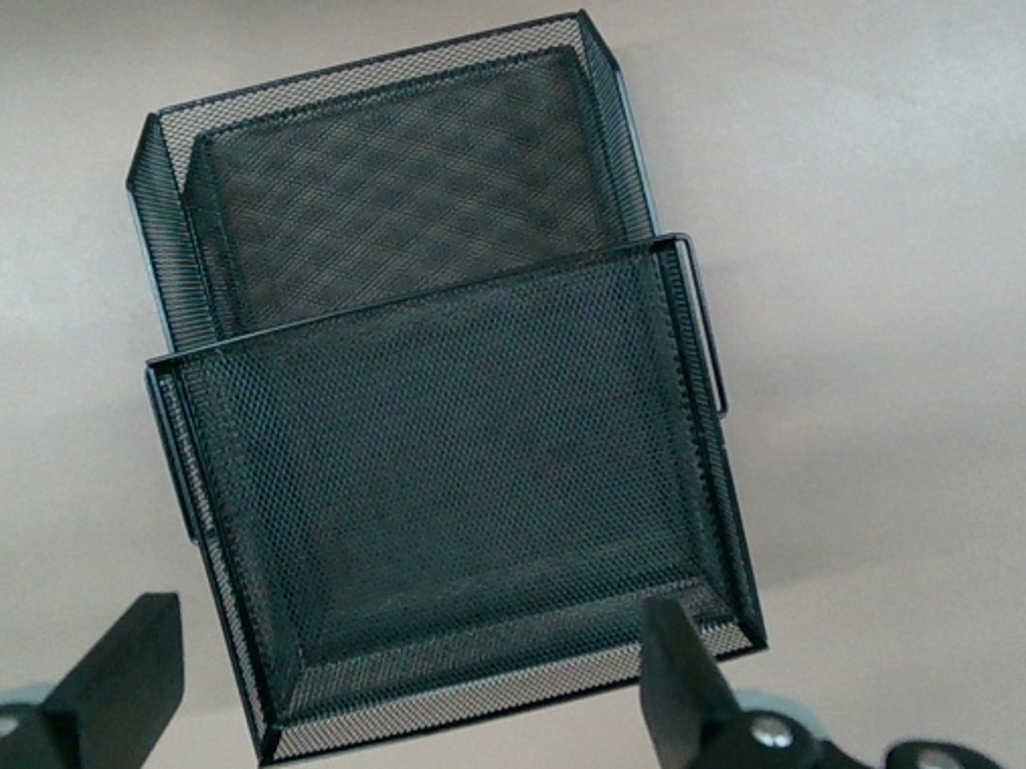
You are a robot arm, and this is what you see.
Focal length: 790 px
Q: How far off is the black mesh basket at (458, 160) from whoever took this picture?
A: 499 mm.
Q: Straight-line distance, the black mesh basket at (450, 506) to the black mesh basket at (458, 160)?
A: 219 mm.
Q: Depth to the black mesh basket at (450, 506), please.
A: 490 mm.
